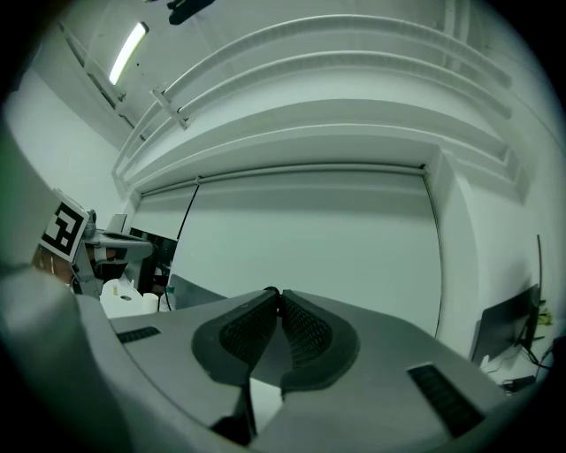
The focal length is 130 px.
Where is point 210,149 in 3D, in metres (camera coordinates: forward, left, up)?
(0.881, 0.574, 0.592)

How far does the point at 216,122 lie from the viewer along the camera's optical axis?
85.5 cm

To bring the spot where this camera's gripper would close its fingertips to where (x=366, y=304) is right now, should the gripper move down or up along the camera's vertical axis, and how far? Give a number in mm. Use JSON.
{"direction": "down", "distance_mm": 283}

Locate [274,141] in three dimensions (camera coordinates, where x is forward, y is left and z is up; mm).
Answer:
(689, 53, 486)

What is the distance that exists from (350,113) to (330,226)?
2.230ft

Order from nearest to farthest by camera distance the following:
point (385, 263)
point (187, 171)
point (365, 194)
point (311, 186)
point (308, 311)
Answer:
point (308, 311), point (385, 263), point (365, 194), point (311, 186), point (187, 171)

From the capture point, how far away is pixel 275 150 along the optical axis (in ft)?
2.46

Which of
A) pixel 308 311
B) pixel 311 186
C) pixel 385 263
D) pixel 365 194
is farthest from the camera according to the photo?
pixel 311 186

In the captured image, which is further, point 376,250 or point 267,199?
point 267,199

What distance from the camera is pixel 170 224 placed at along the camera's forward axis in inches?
40.93

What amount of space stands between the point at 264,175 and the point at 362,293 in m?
0.88

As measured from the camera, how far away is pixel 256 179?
89.4cm

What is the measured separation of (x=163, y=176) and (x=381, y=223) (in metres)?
1.98

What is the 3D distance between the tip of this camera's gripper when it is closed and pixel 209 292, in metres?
0.42

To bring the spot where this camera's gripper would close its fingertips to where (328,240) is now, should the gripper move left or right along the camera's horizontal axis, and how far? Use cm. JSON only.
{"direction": "right", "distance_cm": 21.9}

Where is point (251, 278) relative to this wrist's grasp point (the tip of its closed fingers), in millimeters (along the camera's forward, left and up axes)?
(542, 158, -215)

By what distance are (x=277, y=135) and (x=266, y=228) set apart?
54.7cm

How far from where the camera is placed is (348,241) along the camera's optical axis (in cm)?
58.6

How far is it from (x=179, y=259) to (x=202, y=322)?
109.5 cm

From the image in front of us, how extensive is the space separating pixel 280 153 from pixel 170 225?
1167 millimetres

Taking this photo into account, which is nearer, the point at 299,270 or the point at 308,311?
the point at 308,311

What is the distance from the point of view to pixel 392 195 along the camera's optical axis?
0.59 m

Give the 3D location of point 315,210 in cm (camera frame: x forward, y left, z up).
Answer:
(68.7, -16.5, 8.3)

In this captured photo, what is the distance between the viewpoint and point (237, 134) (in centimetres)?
85.5

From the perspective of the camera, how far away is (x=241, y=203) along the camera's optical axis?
84.7 centimetres

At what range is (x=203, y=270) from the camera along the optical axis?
0.75 m

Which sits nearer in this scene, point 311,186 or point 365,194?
point 365,194
